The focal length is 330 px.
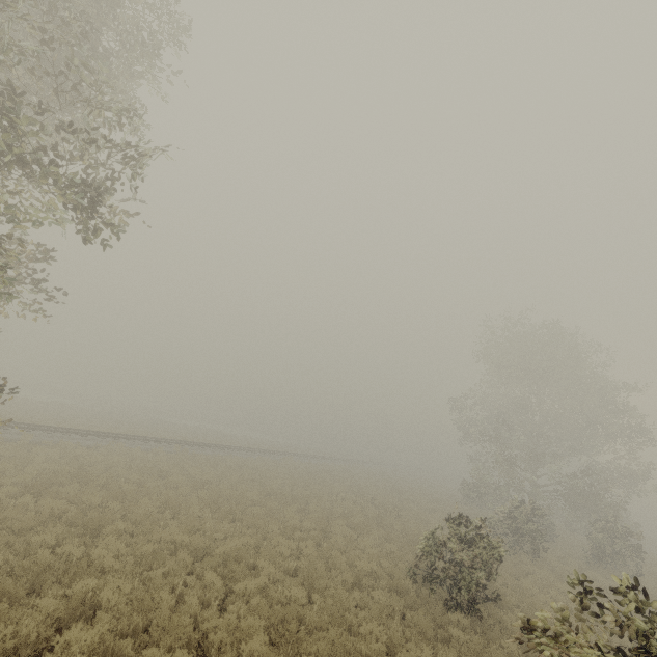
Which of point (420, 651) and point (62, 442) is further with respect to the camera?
point (62, 442)

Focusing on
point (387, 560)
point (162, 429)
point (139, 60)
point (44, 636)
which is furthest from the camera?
point (162, 429)

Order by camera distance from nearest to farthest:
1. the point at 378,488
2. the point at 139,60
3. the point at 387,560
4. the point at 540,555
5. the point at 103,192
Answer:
the point at 103,192
the point at 139,60
the point at 387,560
the point at 540,555
the point at 378,488

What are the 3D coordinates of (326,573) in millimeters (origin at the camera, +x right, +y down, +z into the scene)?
(-63, 7946, 10725)

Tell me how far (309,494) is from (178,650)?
15.2 meters

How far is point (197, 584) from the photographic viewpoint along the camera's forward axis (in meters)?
8.72

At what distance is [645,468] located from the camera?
83.2ft

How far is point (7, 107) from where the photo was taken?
229 inches

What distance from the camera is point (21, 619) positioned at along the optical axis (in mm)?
5836

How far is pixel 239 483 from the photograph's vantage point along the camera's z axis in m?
21.2

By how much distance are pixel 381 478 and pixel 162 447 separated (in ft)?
85.5

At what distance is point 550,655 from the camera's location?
4.76 metres

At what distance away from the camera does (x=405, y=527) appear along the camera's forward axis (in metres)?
17.9

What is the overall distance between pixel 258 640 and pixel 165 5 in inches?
743

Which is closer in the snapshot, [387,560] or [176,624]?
[176,624]

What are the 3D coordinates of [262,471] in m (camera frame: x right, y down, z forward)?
(-5.09, 11.03, 25.48)

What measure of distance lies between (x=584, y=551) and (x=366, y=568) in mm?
19041

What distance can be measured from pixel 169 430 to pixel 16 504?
3168 cm

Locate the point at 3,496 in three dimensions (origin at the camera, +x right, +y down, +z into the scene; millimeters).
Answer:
(-10640, 5527, 10920)

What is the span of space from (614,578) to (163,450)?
2793cm

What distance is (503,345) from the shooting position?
32.6 m

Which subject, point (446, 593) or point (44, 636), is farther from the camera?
point (446, 593)
